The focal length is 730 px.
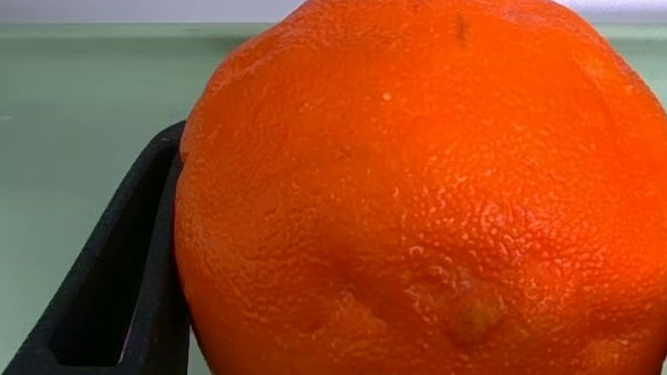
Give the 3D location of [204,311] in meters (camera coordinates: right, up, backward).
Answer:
(-0.015, -0.014, -0.086)

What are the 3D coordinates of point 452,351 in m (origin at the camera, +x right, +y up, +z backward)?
(0.012, -0.017, -0.076)

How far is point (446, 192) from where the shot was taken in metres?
0.074

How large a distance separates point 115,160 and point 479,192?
114 mm

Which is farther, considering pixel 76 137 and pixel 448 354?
pixel 76 137

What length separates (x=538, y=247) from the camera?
0.074 meters

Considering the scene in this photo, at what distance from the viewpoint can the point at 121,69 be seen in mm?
168

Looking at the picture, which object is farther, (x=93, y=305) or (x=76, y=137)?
(x=76, y=137)

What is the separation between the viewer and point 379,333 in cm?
7.7

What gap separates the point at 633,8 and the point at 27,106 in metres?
0.138

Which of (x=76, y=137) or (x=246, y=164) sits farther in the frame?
(x=76, y=137)

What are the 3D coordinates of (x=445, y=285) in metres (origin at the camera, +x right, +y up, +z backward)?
(0.011, -0.010, -0.074)

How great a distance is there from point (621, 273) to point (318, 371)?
3.4cm

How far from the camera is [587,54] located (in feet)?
0.284

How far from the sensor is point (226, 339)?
85 mm

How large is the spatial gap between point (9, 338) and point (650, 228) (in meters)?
0.147

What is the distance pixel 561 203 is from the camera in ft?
0.248

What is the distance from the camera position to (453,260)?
0.074 meters

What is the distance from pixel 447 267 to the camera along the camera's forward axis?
7.4 cm
